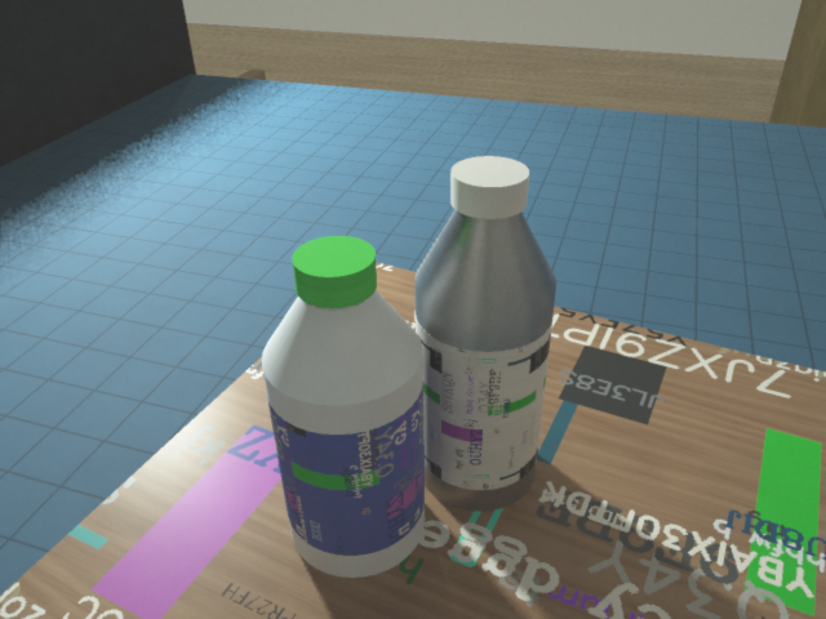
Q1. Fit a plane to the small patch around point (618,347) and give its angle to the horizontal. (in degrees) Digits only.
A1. 0

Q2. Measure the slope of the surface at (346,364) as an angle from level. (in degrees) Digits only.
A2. 57

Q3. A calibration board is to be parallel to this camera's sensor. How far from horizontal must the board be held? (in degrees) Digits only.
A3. 56

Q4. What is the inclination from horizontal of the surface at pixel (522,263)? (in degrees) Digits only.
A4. 62

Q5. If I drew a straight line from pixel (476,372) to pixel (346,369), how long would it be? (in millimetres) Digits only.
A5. 62

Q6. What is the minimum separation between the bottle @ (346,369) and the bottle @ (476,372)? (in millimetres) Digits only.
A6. 6

